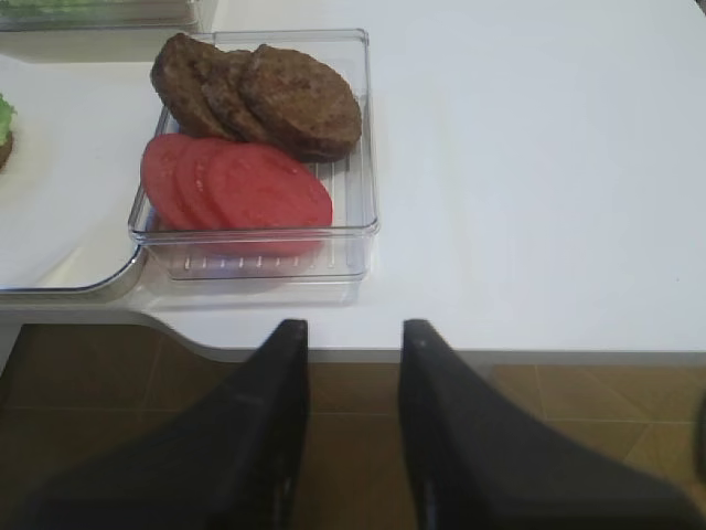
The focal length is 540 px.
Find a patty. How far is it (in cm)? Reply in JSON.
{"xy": [300, 98], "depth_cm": 36.6}
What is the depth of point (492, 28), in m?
0.487
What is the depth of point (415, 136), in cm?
40.1
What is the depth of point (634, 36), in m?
0.479
